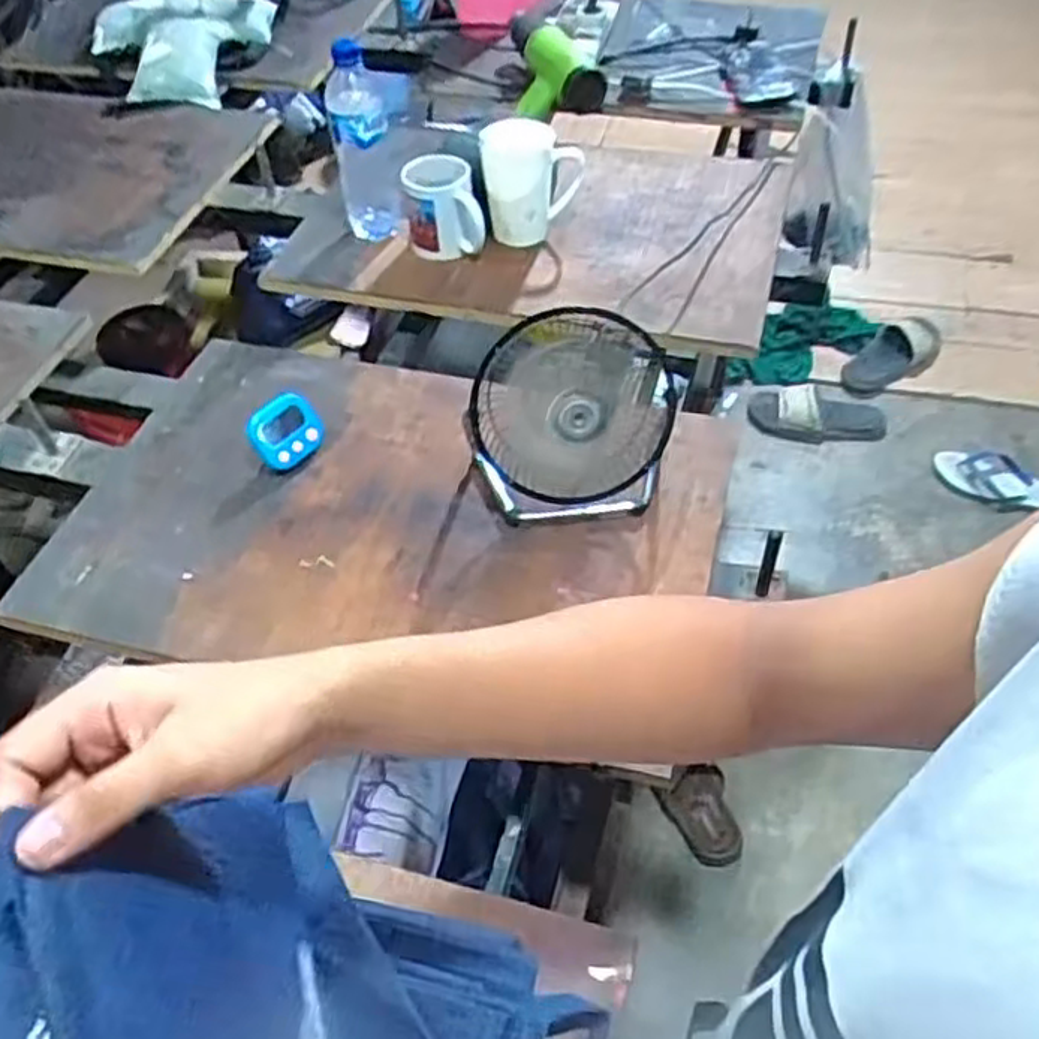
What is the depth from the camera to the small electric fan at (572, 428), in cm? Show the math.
Opposite edges: (572, 307), (572, 518)
Physical size across the view: about 18.4 cm
Size in the image = 518 - 307 = 211 px
Focal length: about 940 px
Distance = focal length * physical size / size in the image = 940 * 18.4 / 211 = 82.0 cm
